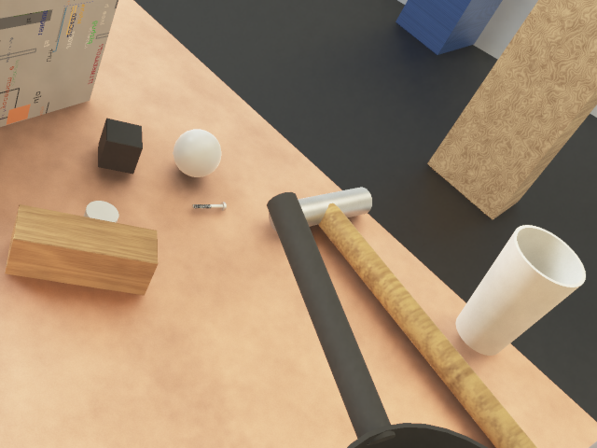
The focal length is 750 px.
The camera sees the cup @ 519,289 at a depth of 0.62 meters.
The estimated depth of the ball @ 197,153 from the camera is 0.65 meters.
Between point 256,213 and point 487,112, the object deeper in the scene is point 487,112.
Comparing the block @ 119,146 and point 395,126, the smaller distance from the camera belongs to the block @ 119,146.
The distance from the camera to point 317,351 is 0.59 meters.
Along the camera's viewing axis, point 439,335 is 0.63 meters out.
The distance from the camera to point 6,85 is 0.60 meters.
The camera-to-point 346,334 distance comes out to 0.46 meters.
